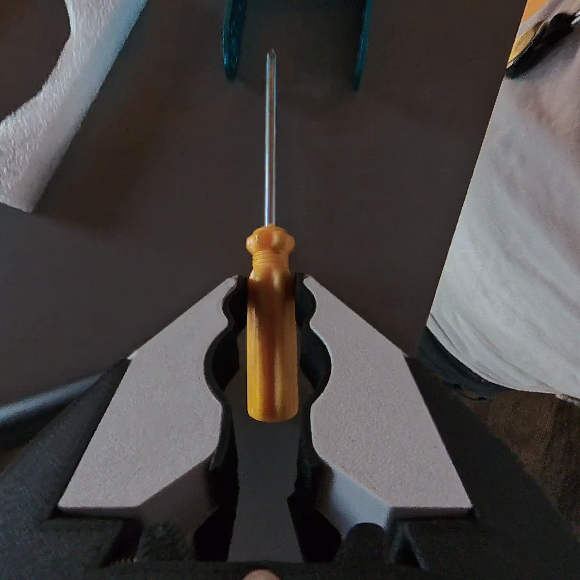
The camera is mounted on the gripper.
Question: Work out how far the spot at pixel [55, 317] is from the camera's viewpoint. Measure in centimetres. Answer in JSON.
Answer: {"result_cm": 16.3}

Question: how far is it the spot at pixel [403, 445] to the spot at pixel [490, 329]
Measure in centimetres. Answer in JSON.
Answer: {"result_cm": 29.6}

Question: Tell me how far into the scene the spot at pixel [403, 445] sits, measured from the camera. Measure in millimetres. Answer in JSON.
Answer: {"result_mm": 73}

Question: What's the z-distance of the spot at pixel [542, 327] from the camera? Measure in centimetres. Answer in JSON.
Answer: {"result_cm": 28.3}

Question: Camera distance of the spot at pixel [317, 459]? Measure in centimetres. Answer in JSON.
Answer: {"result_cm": 7.0}

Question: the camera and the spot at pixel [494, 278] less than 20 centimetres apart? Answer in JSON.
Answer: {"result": false}

